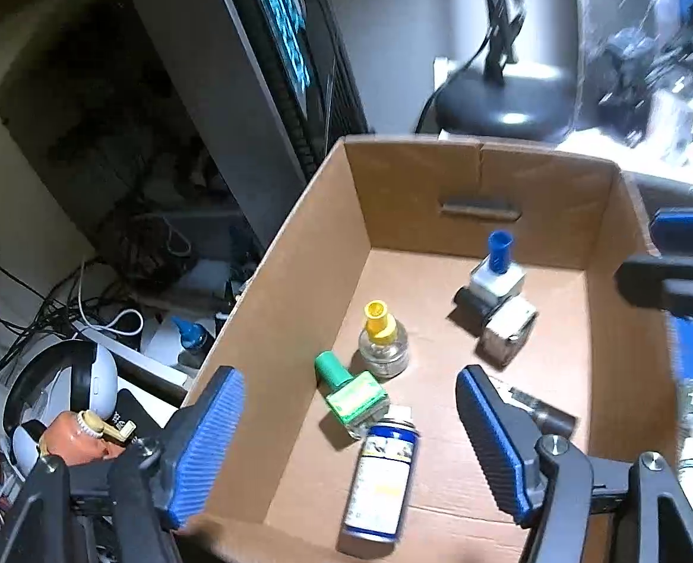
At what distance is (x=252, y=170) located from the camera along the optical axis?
313 mm

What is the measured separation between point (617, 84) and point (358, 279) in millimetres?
360

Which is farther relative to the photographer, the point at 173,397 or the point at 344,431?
the point at 173,397

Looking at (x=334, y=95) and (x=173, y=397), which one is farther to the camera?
(x=173, y=397)

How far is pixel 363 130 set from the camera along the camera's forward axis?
420 mm

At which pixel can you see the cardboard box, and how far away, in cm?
(293, 260), 28.8 cm

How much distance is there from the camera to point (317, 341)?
0.346 m

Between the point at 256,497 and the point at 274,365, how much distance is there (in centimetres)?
11.9

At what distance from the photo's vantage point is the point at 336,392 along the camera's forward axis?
297mm

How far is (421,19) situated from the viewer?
0.357 m

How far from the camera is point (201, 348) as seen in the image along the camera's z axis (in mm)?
429

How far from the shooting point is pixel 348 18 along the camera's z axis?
1.220 feet

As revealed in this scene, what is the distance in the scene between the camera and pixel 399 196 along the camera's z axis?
0.379m

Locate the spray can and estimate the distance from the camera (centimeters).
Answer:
(379, 478), 24.1 centimeters

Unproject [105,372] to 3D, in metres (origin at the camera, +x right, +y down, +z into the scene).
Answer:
(-0.289, 0.110, 0.361)

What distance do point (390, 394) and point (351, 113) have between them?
305 millimetres

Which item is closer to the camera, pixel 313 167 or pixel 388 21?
pixel 313 167

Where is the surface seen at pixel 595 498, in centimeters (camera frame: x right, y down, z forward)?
(5.4, 4.7, 5.5)

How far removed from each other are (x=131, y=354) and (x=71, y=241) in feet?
1.126
